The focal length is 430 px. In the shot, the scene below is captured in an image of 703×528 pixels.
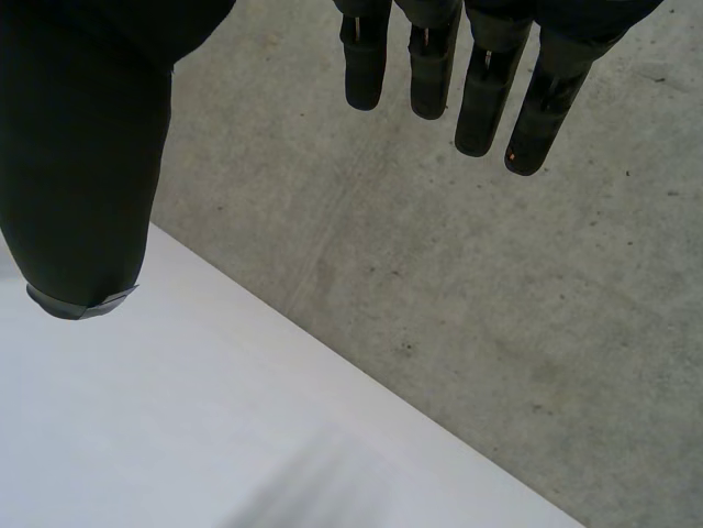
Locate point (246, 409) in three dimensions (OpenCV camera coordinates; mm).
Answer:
(-109, 161, 466)

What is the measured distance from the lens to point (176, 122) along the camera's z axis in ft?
2.724

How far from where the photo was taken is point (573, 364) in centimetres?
60.1

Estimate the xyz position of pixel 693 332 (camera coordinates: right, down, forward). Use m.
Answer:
(0.444, 0.093, 0.549)

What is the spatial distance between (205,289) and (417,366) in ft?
1.181

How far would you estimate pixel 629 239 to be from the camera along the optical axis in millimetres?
570

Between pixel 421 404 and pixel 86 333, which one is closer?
pixel 86 333

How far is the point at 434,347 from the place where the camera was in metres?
0.670

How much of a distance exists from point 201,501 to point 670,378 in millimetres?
583

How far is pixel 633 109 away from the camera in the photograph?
563 millimetres

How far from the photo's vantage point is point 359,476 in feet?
1.498

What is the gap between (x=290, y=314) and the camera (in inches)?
29.81

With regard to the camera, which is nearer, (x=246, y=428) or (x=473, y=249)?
(x=246, y=428)

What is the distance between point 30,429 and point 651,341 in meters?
0.686

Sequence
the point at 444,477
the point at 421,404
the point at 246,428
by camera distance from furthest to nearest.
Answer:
1. the point at 421,404
2. the point at 444,477
3. the point at 246,428

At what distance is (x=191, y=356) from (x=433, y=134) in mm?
462

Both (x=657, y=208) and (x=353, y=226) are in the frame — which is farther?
(x=353, y=226)

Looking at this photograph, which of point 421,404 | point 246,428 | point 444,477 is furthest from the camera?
point 421,404

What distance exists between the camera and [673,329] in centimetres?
55.7

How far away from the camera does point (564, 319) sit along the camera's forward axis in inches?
23.75

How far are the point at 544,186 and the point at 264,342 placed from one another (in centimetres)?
45.5

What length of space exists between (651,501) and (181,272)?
2.483 feet

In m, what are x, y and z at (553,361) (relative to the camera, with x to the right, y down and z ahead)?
(0.291, 0.143, 0.610)
